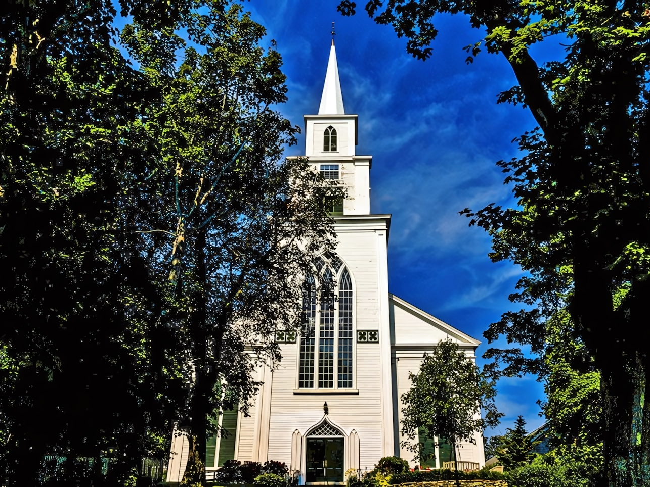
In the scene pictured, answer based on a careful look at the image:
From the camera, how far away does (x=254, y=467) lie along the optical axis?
23.4 meters

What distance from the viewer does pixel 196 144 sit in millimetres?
14545

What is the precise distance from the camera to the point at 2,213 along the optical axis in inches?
178

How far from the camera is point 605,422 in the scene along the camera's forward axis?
6.73 meters

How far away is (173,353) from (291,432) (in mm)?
21480

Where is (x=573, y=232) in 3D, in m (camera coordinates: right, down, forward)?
(3.74, -0.17, 7.08)

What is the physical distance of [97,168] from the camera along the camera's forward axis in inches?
246

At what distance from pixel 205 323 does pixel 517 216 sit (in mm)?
9760

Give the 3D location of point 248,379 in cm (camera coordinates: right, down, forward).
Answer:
(-276, 495, 1748)

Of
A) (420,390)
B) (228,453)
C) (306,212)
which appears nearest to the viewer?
(306,212)

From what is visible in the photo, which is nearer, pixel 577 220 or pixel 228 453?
pixel 577 220

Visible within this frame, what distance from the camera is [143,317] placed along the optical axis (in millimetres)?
6729

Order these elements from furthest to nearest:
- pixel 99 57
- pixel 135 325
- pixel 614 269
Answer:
pixel 135 325, pixel 614 269, pixel 99 57

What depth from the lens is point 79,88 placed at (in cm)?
989

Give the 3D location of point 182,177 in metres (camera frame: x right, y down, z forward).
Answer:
(-4.52, -2.12, 15.40)

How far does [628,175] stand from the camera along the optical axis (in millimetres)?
7103

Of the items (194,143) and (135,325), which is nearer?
(135,325)

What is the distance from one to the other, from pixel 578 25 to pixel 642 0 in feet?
5.94

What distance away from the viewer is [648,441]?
20.7 feet

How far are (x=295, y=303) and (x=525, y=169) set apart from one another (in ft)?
37.7

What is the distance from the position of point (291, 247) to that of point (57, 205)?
40.9ft

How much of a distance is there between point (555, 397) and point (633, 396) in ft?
39.7

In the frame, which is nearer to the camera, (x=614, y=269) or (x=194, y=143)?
(x=614, y=269)
